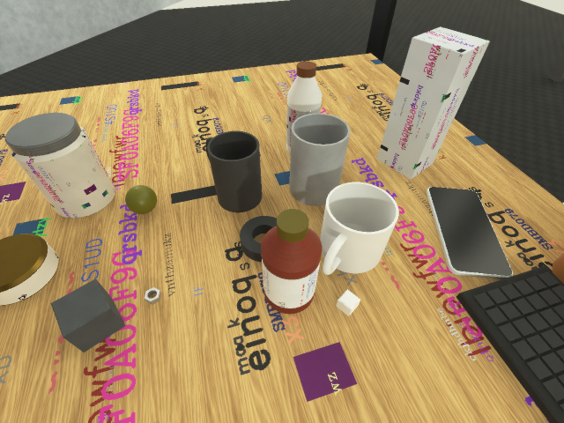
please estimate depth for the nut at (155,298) approx. 362 mm
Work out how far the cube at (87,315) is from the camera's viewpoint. approx. 309 mm
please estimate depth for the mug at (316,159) approx. 412 mm
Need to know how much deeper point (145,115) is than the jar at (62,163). approx. 266 mm
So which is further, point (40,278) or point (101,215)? point (101,215)
